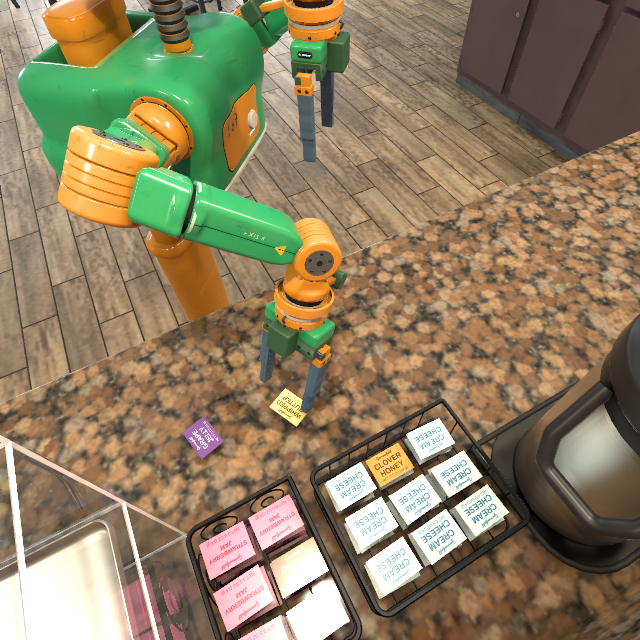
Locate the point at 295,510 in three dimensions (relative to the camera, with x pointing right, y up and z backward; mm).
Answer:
(-27, -210, -470)

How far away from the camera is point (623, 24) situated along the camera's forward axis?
1854 mm

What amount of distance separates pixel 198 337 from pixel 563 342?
23.15 inches

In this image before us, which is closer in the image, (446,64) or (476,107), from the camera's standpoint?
(476,107)

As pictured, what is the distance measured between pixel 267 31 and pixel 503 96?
237.9 centimetres

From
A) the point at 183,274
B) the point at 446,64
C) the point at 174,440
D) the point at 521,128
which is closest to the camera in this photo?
the point at 174,440

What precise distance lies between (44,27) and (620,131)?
14.484 ft

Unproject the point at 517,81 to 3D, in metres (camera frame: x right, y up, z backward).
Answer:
(1.125, 1.358, -2.432)

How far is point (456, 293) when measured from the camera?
74.0cm

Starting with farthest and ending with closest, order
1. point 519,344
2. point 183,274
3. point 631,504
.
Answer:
point 183,274, point 519,344, point 631,504

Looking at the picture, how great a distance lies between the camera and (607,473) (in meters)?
0.385

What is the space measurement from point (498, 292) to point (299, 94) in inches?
17.97

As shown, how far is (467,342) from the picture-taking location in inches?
26.90

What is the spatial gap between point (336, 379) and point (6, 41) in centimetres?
454.5

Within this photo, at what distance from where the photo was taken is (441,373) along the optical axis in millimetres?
654

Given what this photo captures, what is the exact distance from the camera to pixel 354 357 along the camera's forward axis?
675mm

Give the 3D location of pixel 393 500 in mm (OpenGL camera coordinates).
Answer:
(87, -213, -503)

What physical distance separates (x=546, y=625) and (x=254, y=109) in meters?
0.832

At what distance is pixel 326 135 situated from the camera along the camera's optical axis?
2599 millimetres

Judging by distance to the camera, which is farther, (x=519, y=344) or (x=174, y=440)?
(x=519, y=344)

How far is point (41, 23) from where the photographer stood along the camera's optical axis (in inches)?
145.54

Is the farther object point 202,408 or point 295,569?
point 202,408

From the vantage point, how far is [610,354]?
0.385m
